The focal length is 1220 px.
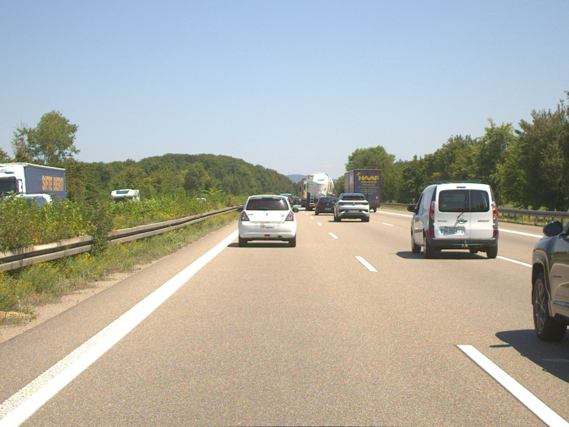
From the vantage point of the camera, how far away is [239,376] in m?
10.3

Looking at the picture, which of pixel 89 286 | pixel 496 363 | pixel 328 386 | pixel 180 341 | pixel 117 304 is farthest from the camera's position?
pixel 89 286

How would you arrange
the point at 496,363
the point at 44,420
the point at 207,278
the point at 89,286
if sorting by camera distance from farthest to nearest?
the point at 207,278 > the point at 89,286 > the point at 496,363 > the point at 44,420

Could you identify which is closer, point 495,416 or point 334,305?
point 495,416

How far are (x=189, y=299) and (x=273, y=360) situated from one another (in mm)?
6449

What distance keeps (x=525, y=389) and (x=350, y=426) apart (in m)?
2.08

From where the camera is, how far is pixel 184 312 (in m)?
15.7

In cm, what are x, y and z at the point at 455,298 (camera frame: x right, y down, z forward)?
(254, 125, 1815)

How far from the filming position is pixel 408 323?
1453 centimetres

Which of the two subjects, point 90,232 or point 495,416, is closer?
point 495,416

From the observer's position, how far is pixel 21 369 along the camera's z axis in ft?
34.6

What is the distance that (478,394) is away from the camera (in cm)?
941

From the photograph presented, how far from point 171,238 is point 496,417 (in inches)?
986

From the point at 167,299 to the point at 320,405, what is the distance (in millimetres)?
9301

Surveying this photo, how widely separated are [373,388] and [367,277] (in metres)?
13.0

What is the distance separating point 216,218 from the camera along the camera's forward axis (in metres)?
52.5

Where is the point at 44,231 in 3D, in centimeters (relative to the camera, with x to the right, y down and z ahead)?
(-353, 26, 1796)

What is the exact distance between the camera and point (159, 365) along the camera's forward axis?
1087 cm

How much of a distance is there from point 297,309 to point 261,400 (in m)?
7.21

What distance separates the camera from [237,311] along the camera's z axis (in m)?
15.9

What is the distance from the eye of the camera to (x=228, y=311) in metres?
15.8

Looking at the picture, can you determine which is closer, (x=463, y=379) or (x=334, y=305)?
(x=463, y=379)

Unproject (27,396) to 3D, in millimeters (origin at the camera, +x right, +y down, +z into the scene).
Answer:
(-1929, 1366, 9187)
